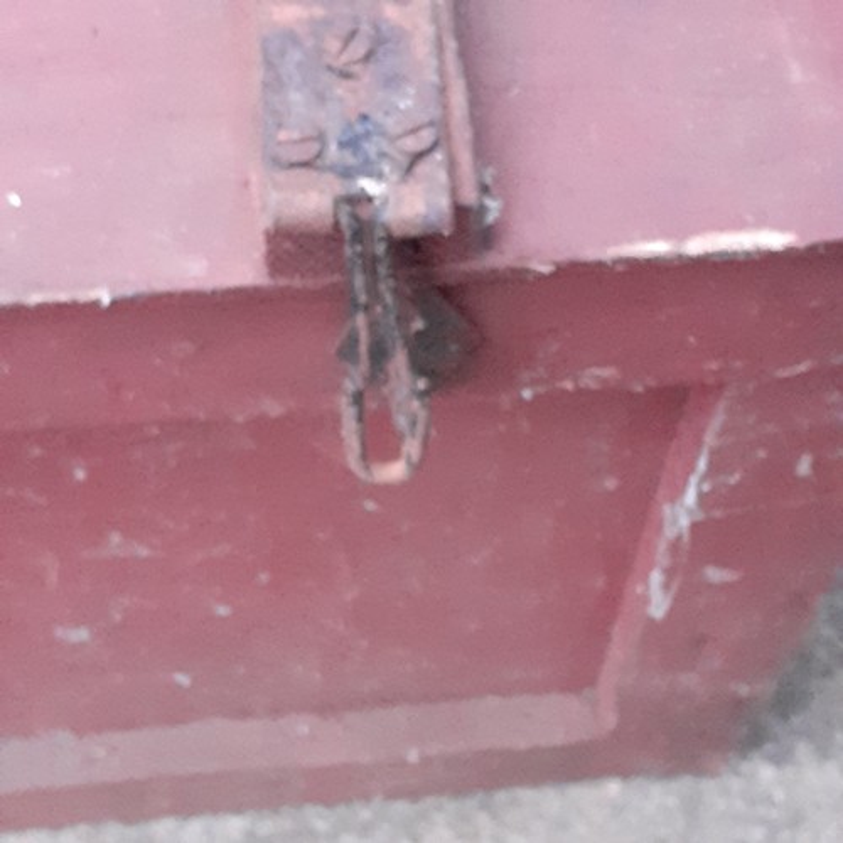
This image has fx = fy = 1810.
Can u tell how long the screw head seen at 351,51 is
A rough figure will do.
Best guess, 1 cm.
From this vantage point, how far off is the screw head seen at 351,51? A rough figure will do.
Around 32 cm.
